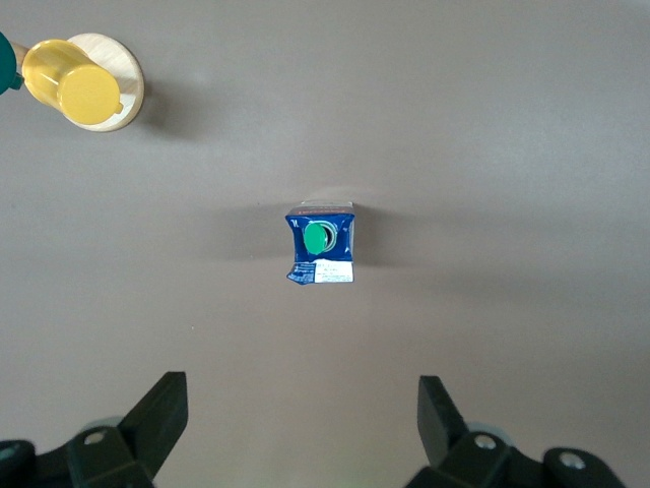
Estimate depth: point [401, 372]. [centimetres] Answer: 63.3 centimetres
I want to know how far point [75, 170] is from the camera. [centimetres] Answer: 58.6 centimetres
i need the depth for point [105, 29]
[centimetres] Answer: 54.9 centimetres
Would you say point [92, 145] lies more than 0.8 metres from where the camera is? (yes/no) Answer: no
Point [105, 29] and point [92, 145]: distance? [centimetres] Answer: 16.2 centimetres
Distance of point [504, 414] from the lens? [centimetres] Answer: 64.2 centimetres
